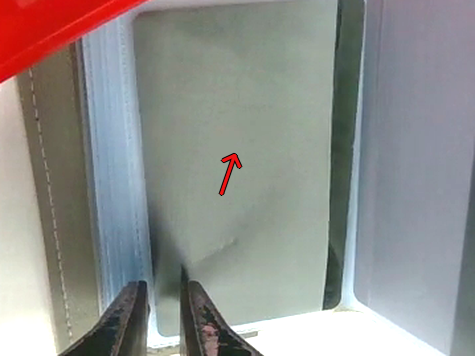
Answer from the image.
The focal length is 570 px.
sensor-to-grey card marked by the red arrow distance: 139 millimeters
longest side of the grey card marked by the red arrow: 85 millimeters
